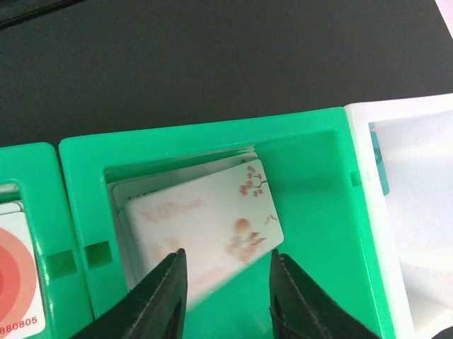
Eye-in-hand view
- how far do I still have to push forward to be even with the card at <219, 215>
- Roughly 5.7 cm
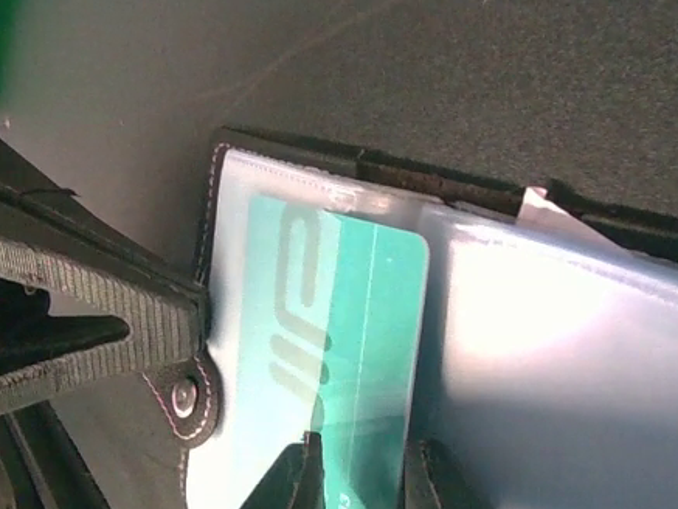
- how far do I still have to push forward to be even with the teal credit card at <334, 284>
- Roughly 1.9 cm
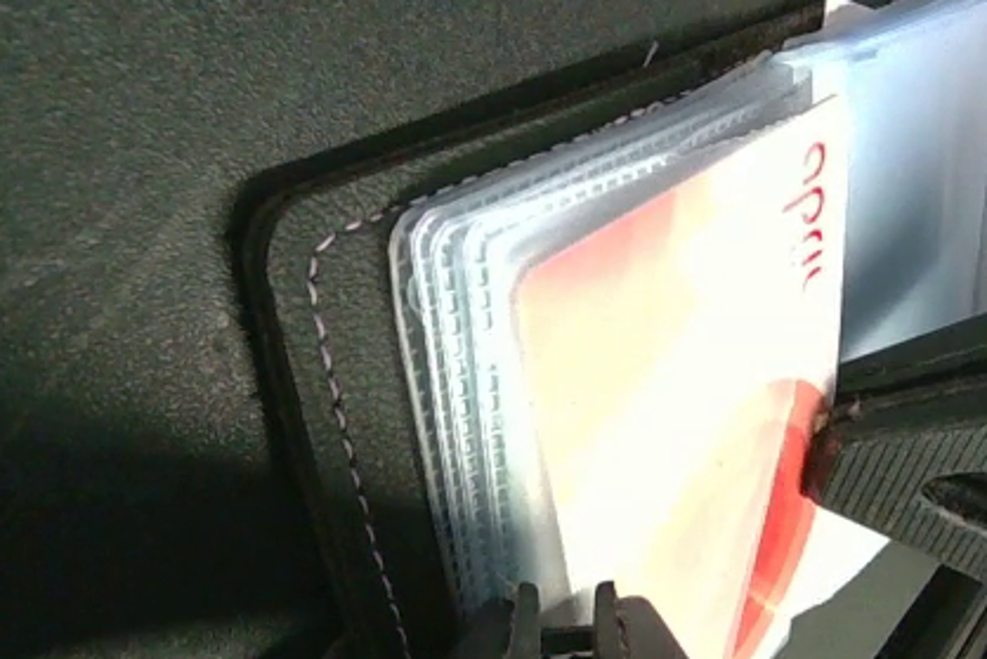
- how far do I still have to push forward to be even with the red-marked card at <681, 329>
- Roughly 2.0 cm
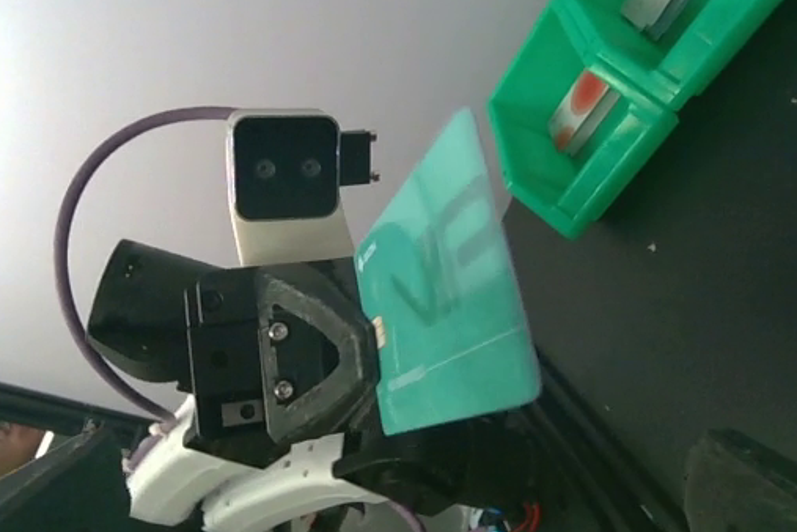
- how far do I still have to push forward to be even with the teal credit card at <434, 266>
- Roughly 4.6 cm
